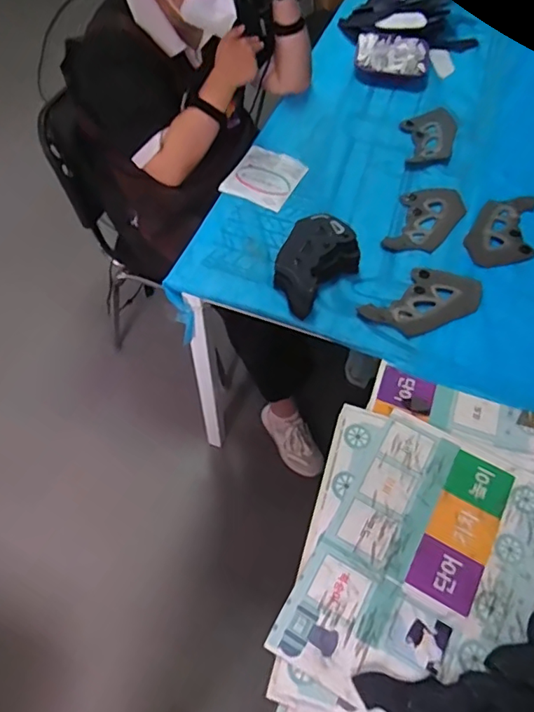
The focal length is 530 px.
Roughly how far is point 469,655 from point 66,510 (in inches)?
68.54

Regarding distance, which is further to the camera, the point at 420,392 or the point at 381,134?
the point at 381,134

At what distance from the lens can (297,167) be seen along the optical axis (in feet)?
3.714

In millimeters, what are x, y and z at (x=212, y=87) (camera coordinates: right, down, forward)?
(-110, -543, 1074)

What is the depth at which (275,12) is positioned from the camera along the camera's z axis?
45.00 inches

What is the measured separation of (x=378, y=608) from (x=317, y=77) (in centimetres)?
120.6

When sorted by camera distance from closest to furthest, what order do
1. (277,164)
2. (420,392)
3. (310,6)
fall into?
(420,392) → (277,164) → (310,6)

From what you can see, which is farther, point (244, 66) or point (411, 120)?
point (411, 120)

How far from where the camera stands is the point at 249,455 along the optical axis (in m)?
1.521

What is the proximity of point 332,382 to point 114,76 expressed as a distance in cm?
98.4

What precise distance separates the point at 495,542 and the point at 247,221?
2.266ft

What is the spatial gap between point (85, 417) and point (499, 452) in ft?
5.310

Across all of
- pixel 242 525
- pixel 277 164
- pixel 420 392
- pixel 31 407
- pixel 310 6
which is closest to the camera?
pixel 420 392

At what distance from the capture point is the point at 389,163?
1.149m

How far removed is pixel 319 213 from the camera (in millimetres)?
1030

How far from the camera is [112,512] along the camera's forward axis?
2167 millimetres

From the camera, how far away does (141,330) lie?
1985 millimetres

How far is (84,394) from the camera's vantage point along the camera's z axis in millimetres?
2000

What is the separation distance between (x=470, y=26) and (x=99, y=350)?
1574mm

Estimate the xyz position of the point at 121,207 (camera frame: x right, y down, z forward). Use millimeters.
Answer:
(-355, -362, 1294)

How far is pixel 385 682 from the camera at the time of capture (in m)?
0.622

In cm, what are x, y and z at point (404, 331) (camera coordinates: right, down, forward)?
(23.1, -4.1, 89.1)

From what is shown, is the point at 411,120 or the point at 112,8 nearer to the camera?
the point at 112,8
